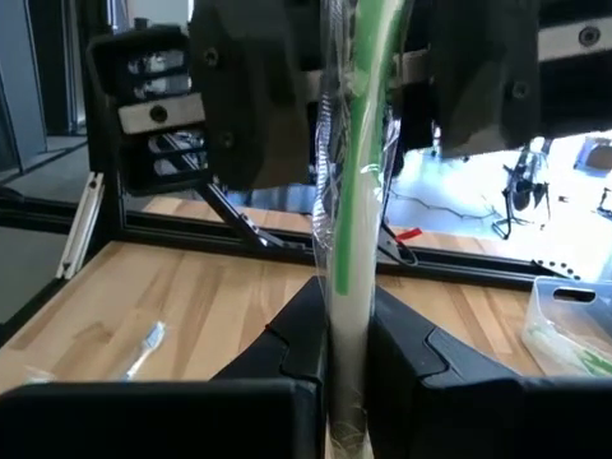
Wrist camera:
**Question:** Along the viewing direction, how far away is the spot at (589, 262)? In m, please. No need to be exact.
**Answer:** It's about 2.7 m away.

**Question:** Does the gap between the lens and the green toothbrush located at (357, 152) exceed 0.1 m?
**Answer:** No

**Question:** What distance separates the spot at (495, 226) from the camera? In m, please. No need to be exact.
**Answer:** 3.1 m, roughly.

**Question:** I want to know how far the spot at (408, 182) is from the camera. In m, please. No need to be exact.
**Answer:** Estimated at 3.8 m.

